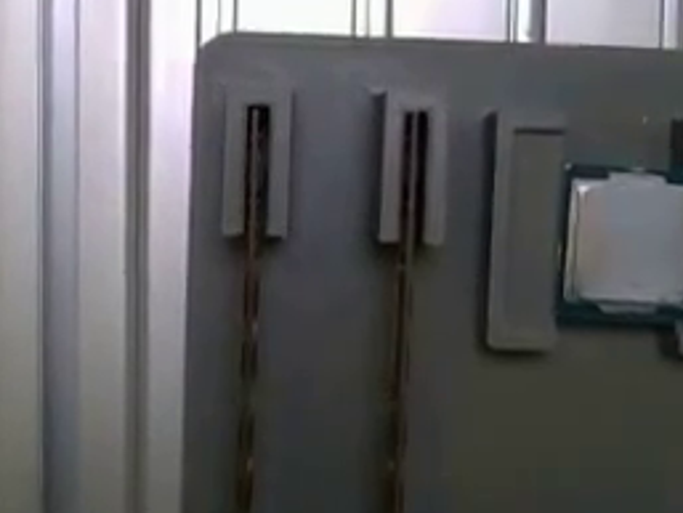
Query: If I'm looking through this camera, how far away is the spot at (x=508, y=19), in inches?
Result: Approximately 10.5 in.
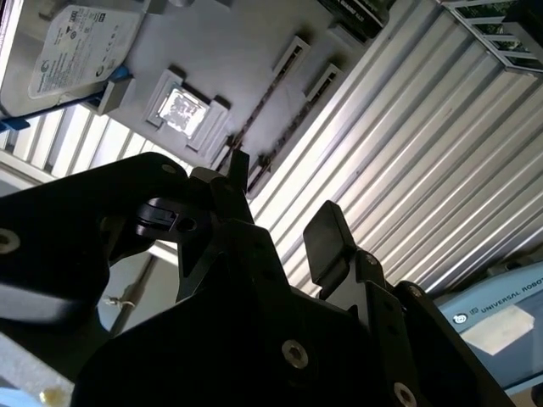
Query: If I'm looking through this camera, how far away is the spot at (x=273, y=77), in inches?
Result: Approximately 11.8 in.
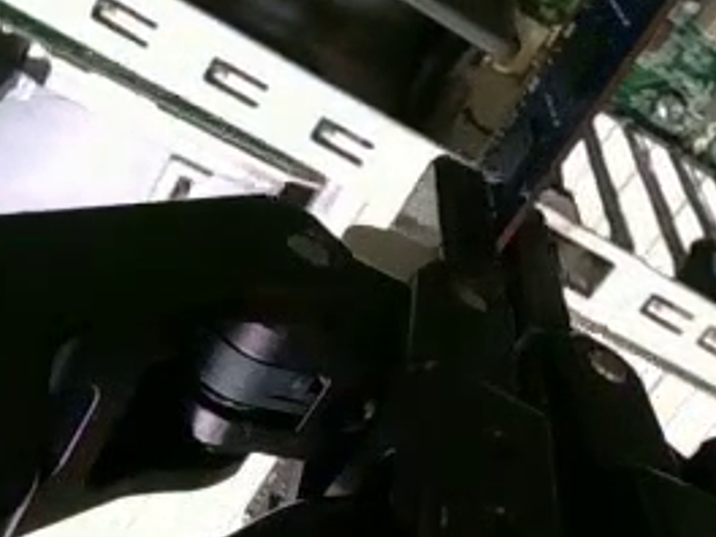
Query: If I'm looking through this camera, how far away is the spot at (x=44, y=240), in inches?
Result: Approximately 3.8 in.
